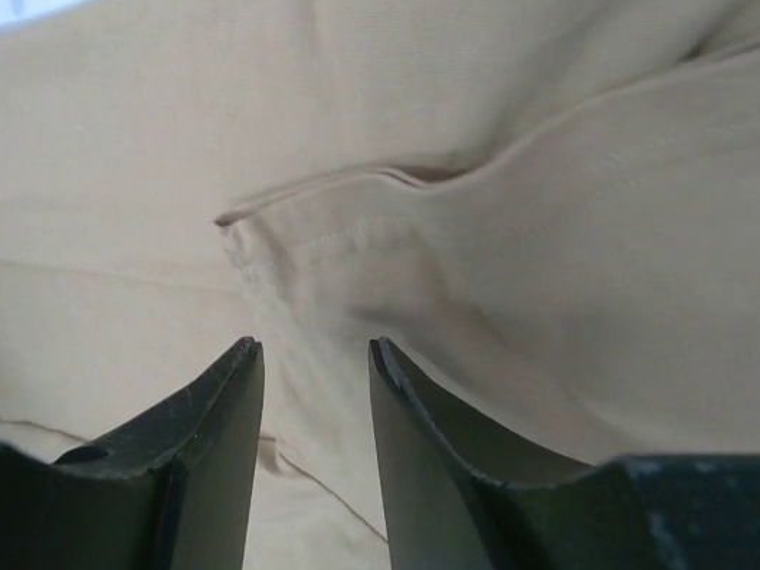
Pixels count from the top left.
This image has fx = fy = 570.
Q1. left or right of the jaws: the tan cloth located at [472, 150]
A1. Measured against the claw, the tan cloth located at [472, 150] lies right.

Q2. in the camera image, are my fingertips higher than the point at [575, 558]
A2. Yes.

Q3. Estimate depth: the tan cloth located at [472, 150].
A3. Looking through the camera, the tan cloth located at [472, 150] is about 6 inches away.

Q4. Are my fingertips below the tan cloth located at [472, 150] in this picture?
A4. Yes.

